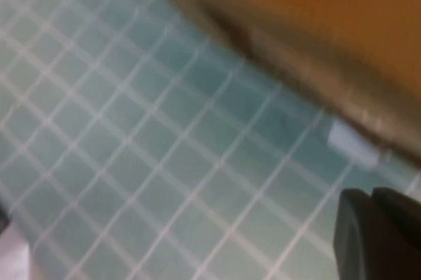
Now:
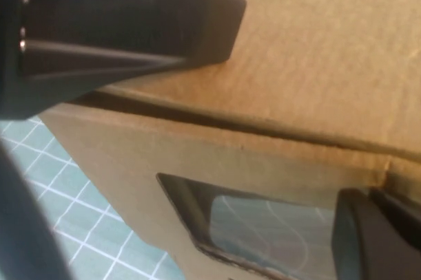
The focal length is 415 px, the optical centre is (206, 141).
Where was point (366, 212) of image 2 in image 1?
on the gripper
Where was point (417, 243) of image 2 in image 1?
on the gripper
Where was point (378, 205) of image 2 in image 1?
on the gripper
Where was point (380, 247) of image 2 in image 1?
on the gripper
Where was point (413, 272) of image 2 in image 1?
on the gripper
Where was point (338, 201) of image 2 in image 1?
on the gripper
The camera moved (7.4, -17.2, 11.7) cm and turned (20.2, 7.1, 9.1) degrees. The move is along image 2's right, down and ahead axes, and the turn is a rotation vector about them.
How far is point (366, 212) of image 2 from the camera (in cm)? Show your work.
In image 1: it moves with the camera, so can't triangulate
Estimated depth ≈ 9.8 cm
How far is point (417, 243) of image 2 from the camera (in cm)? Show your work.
In image 1: it moves with the camera, so can't triangulate
Estimated depth ≈ 8.8 cm
